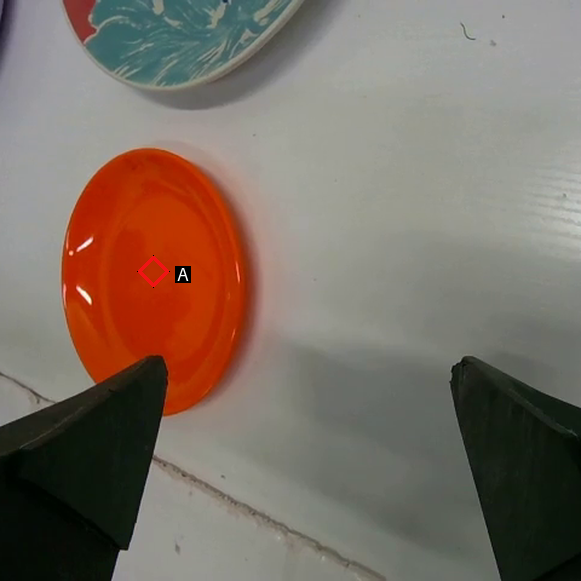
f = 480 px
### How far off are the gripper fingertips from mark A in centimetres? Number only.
16.2

